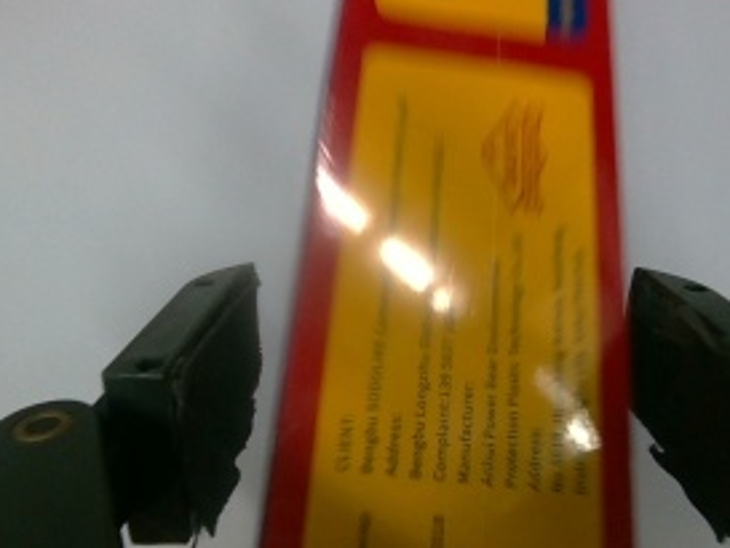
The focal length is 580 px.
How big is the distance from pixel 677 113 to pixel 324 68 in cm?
10.2

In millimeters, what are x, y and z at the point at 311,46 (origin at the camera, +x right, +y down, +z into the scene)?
(-15, -65, 167)

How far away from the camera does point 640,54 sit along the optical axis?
0.558 feet

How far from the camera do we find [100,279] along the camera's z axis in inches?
5.65

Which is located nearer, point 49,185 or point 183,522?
point 183,522

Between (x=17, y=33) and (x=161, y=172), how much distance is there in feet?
0.20

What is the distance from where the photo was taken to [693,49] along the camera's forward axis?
0.563 feet

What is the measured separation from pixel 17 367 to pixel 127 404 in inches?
3.46

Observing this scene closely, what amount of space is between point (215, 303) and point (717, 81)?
164mm

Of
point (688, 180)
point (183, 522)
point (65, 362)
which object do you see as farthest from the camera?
point (688, 180)

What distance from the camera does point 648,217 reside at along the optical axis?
0.15 metres

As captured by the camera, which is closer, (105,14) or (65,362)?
(65,362)

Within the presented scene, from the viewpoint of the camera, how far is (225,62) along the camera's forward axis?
0.17m

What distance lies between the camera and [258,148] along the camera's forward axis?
156 mm

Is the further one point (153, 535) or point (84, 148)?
point (84, 148)

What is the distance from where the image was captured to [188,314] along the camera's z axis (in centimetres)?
8.0

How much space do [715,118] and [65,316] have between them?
182 mm

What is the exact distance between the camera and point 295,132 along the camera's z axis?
0.16 m

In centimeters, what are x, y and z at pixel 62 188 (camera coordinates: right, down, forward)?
(-7.7, -2.2, 15.1)

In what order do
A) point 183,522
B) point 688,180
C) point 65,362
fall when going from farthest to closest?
point 688,180, point 65,362, point 183,522

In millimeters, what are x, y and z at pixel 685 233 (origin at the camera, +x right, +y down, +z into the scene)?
(86, -11, 152)

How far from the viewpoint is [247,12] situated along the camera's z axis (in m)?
0.17

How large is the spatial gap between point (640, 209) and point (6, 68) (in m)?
0.18
